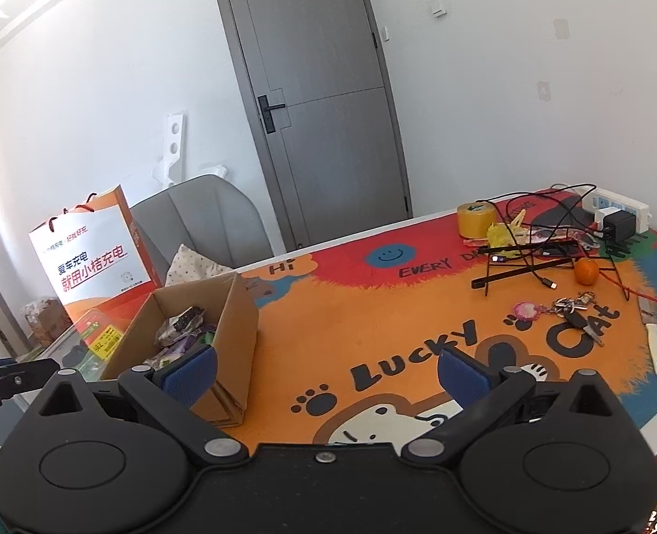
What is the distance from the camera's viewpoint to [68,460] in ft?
0.135

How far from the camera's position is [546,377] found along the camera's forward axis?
0.316 metres

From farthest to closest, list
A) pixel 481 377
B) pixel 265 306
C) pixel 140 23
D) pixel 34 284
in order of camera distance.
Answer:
pixel 34 284 → pixel 140 23 → pixel 265 306 → pixel 481 377

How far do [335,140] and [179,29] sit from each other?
120.0cm

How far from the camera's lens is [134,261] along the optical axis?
1.886 ft

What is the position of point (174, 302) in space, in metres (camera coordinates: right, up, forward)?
(-0.240, -0.056, 0.503)

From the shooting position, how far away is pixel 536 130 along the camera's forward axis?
2.705 ft

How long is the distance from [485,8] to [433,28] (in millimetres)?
397

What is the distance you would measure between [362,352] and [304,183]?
1773 millimetres

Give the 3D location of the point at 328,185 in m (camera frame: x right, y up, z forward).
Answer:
(-0.002, 0.508, 2.115)

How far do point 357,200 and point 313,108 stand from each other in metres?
0.645

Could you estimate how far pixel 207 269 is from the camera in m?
1.079

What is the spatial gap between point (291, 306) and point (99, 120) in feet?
6.495

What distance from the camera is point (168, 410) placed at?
6.7cm

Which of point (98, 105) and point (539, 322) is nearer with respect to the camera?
point (539, 322)

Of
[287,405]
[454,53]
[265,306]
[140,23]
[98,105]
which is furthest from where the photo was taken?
[98,105]

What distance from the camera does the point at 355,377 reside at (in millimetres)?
399

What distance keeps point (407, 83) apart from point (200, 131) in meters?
1.208

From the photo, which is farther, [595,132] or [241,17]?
[241,17]

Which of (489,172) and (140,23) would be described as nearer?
(489,172)

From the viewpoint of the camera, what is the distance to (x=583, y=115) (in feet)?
2.011

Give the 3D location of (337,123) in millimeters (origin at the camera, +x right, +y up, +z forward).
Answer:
(57, 856, 1955)

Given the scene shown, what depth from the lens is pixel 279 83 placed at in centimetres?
179.8
